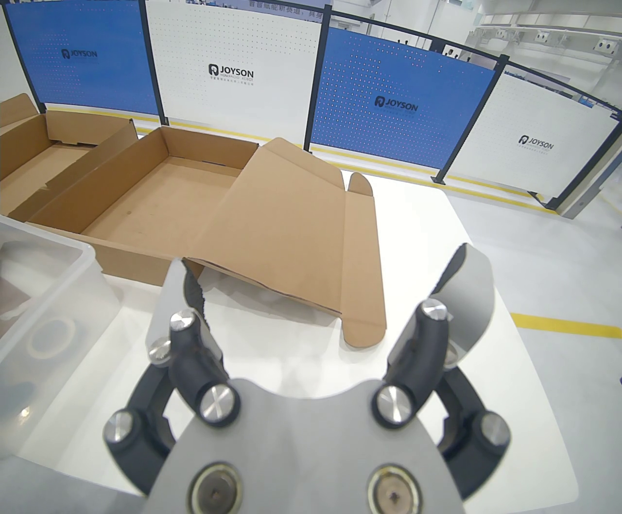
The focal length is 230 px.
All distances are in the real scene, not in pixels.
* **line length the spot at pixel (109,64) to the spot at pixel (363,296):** 10.3 ft.
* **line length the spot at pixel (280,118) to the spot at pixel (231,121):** 1.7 ft.
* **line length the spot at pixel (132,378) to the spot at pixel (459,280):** 1.0 ft.
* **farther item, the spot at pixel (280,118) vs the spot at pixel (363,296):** The spot at pixel (280,118).
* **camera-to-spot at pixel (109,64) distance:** 6.5 ft.
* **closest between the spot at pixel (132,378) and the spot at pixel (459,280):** The spot at pixel (459,280).
